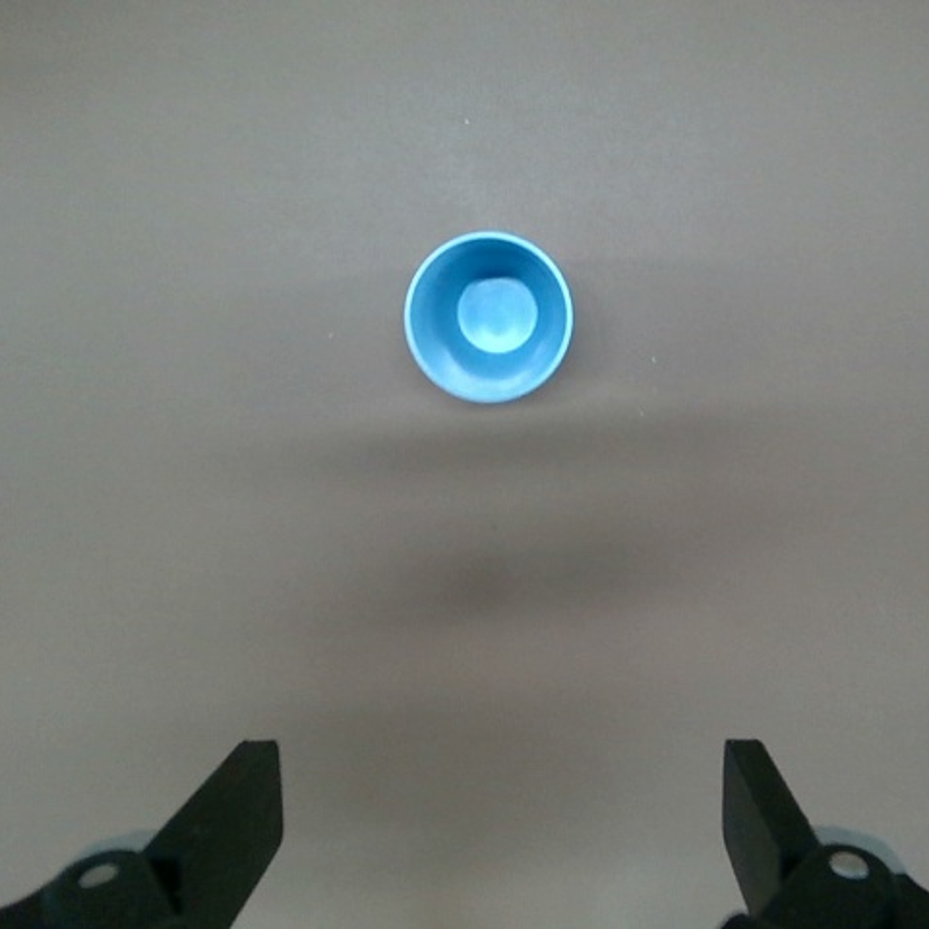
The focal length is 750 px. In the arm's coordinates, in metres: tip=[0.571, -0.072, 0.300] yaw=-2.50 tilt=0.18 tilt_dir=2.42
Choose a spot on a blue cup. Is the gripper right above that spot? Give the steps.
Blue cup: pixel (488, 304)
Spot straight below the gripper: (515, 439)
Error right in the picture ≈ -0.013 m
Error up in the picture ≈ 0.083 m
Picture right, in the arm's axes = (cos(yaw), sin(yaw)) = (cos(-2.50), sin(-2.50)) = (-0.801, -0.598)
Picture up, in the arm's axes = (-sin(yaw), cos(yaw)) = (0.598, -0.801)
Move = error right × picture right + error up × picture up = -0.013 × (-0.801, -0.598) + 0.083 × (0.598, -0.801) = (0.060, -0.059) m
New position = tip + move = (0.571, -0.072) + (0.060, -0.059) = (0.631, -0.131) m
Length of the move = √(0.060² + (-0.059)²) = 0.084 m
Lined up (within 0.02 m)? 0.084 ≥ 0.02, so no
